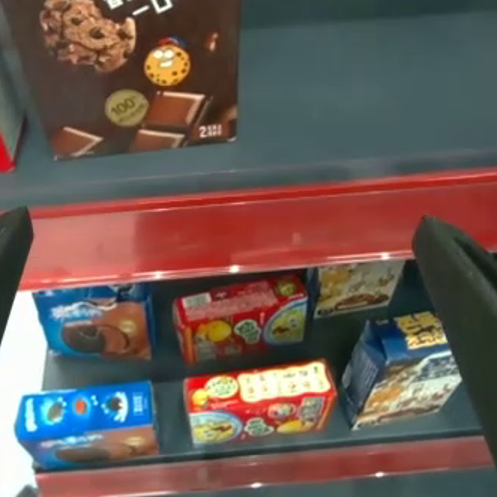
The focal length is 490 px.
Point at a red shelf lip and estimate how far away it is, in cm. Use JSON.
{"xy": [442, 454], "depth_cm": 51.4}
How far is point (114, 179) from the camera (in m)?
0.22
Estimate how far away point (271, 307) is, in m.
0.53
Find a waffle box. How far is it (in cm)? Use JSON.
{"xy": [128, 42], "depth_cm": 19.0}
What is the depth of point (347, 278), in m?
0.56
